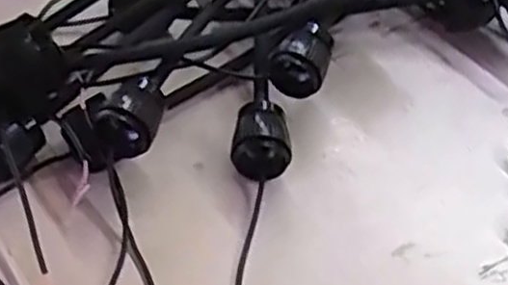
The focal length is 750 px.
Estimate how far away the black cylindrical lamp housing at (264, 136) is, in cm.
36.4
